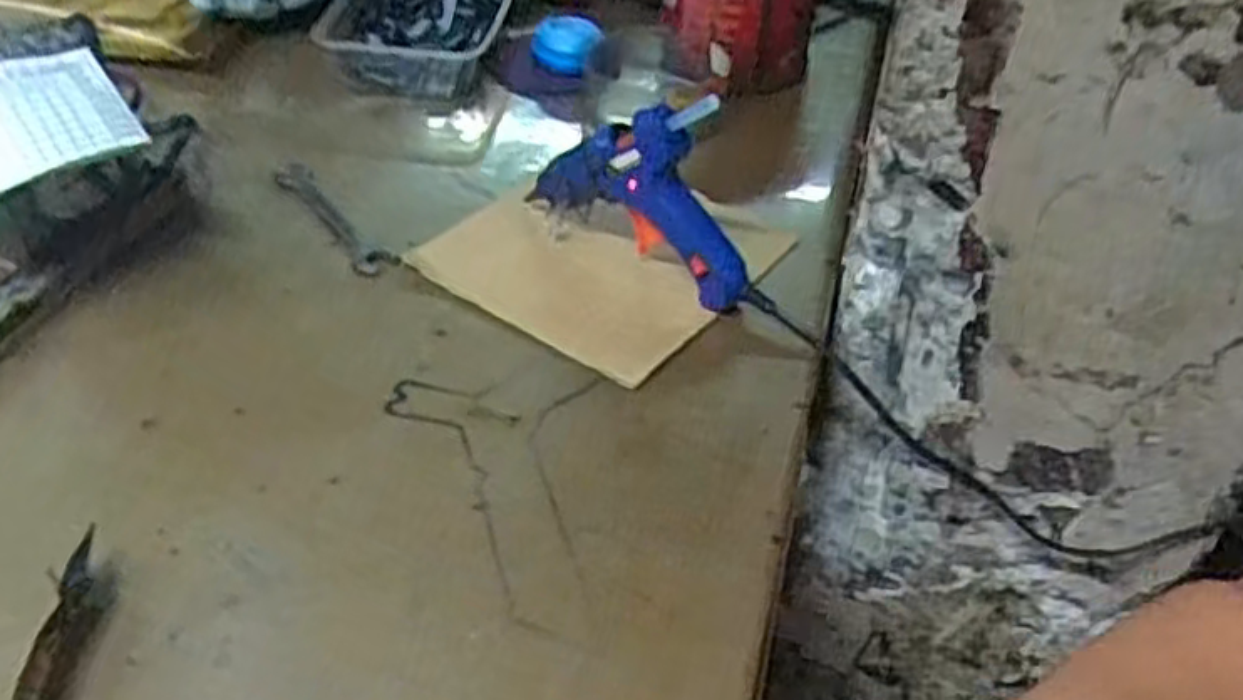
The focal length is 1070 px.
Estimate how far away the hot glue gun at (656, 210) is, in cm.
55.7
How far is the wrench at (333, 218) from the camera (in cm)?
61.7
